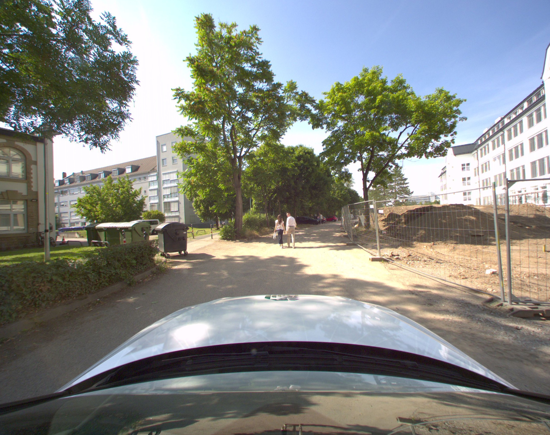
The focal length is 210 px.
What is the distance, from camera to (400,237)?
40.2 feet

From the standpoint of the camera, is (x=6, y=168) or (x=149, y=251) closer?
(x=149, y=251)

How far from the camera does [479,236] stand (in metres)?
10.7

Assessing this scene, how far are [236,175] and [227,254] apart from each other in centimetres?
696

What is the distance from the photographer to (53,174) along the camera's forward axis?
15.4 metres

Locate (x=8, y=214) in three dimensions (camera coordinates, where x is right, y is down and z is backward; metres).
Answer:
(-17.98, -0.10, -13.69)

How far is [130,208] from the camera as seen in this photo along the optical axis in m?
30.6

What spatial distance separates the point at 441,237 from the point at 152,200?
5030 cm

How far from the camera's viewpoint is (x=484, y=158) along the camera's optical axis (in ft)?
164

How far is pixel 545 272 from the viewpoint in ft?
14.6

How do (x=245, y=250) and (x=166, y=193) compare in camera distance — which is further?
(x=166, y=193)

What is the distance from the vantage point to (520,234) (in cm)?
1035

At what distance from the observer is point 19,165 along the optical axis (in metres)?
14.5

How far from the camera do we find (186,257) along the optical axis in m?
8.58

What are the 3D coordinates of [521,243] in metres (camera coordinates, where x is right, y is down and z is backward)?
(10.02, 1.09, -8.51)

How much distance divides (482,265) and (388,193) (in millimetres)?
68334

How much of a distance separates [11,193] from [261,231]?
663 inches

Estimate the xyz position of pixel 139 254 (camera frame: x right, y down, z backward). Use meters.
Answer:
(-3.71, 1.01, -5.46)

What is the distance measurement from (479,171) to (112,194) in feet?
266

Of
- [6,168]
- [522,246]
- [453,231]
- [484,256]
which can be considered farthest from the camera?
[6,168]

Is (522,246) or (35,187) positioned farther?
(35,187)

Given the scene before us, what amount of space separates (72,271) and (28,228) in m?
17.4

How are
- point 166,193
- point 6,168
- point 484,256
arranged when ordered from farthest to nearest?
point 166,193 → point 6,168 → point 484,256
